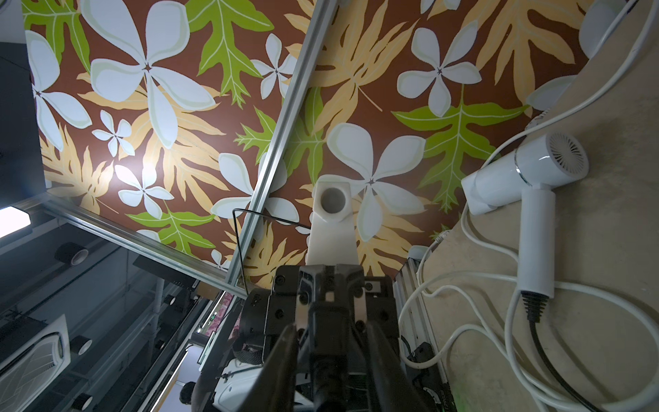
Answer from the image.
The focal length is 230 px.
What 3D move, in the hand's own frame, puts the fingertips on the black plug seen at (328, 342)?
0 millimeters to the left, 1 millimeter down, 1 millimeter back

